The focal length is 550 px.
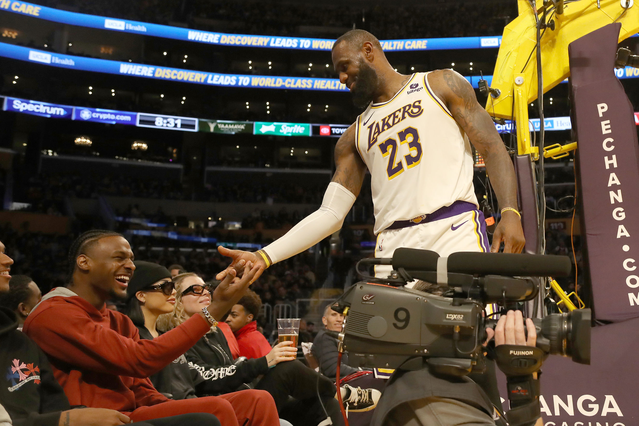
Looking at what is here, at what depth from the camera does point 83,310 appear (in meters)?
2.46

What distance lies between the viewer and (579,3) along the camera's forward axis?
4.62 m

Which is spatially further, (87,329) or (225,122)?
(225,122)

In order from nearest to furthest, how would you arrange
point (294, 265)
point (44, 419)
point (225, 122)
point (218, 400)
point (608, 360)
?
point (44, 419), point (218, 400), point (608, 360), point (294, 265), point (225, 122)

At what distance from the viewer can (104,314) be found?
106 inches

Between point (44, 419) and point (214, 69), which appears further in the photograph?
point (214, 69)

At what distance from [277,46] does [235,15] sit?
3.82 meters

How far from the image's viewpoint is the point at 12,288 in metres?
4.67

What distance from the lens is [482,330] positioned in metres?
1.39

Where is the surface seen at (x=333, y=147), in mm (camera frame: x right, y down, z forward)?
(673, -3082, 26219)

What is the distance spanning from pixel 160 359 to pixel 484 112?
5.73ft

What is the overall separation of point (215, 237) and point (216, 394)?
15549 millimetres

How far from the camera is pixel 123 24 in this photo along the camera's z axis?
68.0 feet

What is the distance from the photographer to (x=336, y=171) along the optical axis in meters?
2.81

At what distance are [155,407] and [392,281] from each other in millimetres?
1502

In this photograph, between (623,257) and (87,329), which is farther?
(623,257)

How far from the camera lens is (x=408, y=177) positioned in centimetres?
233

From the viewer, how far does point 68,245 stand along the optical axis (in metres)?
17.5

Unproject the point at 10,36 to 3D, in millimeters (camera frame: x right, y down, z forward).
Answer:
(-12042, -6858, 21609)

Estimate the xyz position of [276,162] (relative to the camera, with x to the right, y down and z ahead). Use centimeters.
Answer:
(-191, -224, 2481)

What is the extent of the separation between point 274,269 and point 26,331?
1468cm

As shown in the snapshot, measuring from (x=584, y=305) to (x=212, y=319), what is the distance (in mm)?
3301

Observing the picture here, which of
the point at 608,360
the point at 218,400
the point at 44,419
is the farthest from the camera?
the point at 608,360
